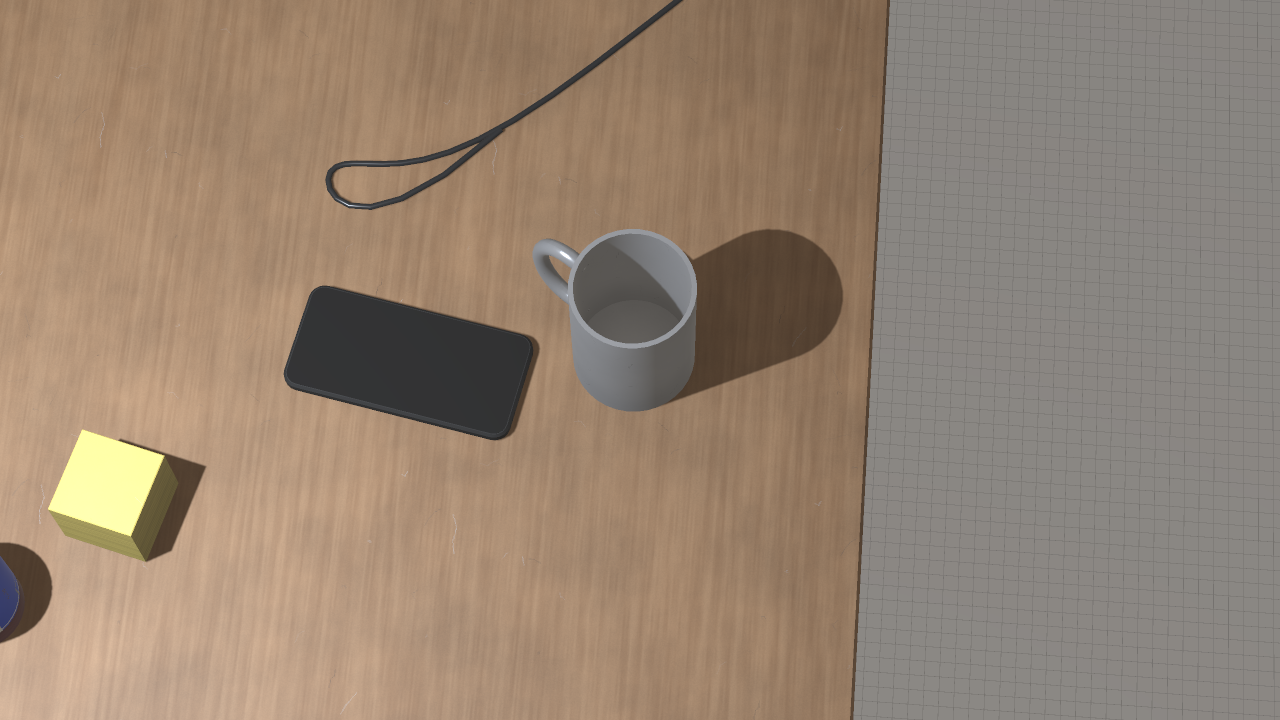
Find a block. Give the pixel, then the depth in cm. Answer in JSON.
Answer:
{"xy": [113, 495], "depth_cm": 163.2}

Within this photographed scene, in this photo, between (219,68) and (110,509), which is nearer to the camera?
(110,509)

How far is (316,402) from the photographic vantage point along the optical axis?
1708 mm

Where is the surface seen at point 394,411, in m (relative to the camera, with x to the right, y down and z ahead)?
(-0.149, 0.031, 1.698)

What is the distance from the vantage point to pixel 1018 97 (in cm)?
252.6

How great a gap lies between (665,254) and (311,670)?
32.2cm

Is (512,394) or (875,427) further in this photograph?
(875,427)

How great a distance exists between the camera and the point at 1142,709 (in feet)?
7.618

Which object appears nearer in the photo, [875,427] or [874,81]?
[874,81]

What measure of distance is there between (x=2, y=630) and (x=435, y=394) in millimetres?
292

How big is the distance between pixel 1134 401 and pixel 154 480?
41.74 inches

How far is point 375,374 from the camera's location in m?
1.705

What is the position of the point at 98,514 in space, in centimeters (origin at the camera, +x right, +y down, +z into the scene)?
(-31.6, 9.0, 162.8)

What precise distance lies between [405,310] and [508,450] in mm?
110

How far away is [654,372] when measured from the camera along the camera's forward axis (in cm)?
164.8

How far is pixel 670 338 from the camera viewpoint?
1610 millimetres

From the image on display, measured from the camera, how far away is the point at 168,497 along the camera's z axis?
167.7 centimetres

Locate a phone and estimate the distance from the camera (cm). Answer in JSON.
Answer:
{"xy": [409, 362], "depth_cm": 170.8}

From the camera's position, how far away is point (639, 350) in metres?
1.609
